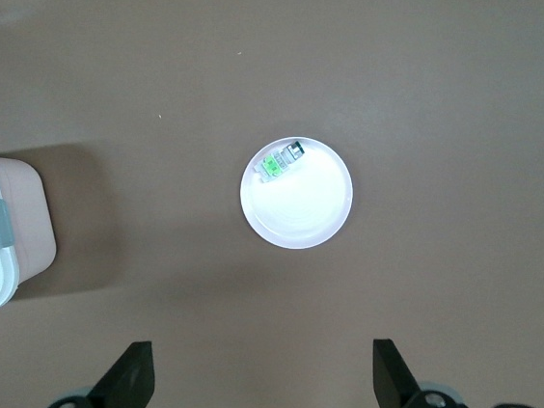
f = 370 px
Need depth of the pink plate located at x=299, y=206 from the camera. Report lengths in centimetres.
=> 63.0 centimetres
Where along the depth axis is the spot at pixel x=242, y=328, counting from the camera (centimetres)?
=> 66.3 centimetres
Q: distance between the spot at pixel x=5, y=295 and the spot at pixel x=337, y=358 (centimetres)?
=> 52.4 centimetres
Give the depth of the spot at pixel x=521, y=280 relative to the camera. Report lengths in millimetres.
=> 620 millimetres
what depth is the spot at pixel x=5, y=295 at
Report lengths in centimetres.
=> 52.2 centimetres
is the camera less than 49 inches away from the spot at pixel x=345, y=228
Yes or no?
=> Yes
